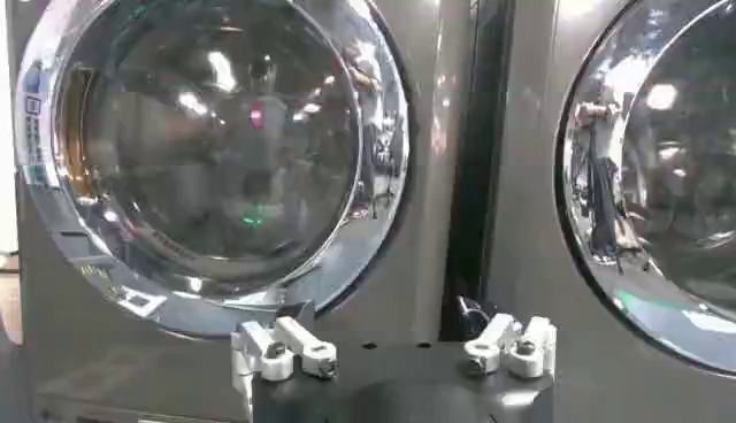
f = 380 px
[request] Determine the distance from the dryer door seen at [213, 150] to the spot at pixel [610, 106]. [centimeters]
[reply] 60.5
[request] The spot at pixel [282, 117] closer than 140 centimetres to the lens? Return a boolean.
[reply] true
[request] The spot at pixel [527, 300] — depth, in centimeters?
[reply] 59.1
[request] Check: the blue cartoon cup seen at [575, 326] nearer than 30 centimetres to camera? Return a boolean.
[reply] not visible
